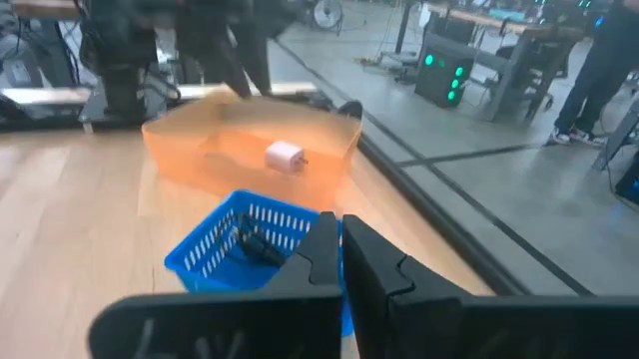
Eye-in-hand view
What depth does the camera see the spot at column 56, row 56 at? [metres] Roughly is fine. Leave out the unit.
1.53
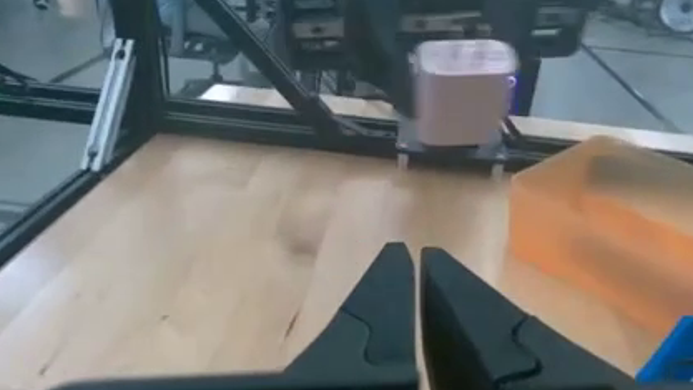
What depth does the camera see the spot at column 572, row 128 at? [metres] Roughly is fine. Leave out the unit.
0.73
